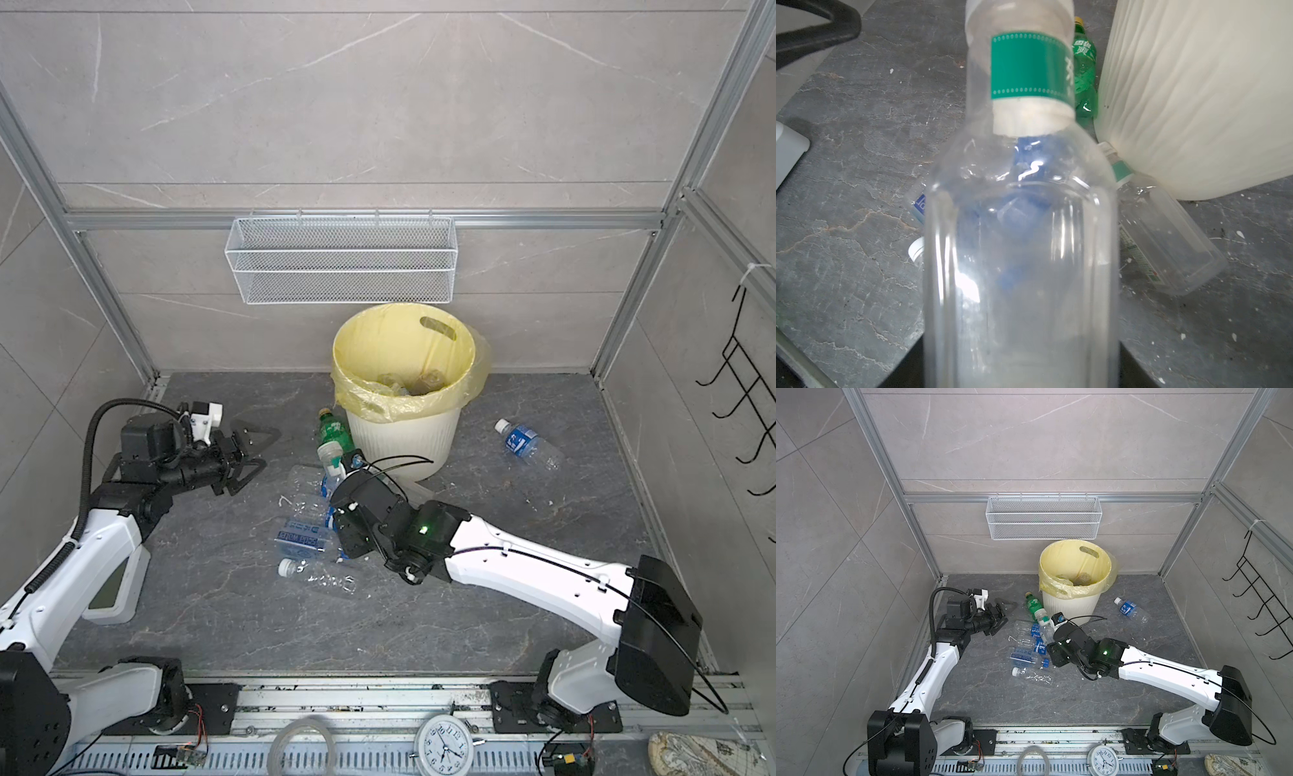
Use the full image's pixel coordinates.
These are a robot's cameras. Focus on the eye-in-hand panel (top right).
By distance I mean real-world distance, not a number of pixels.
**What is the distance between the point at x=837, y=209 and the point at x=1277, y=329, measured point to point? A rough figure will do.**
0.55m

**What is the true 3D distance from the point at x=1134, y=44 to the point at x=800, y=329? A rough figure will do.**
0.47m

**Depth-wise, the point at x=1134, y=44 or the point at x=872, y=230: which comes first?**
the point at x=1134, y=44

**If you stretched a string from the point at x=872, y=230 straight to the point at x=1210, y=97, how long would it be? A rough figure will do.**
0.38m

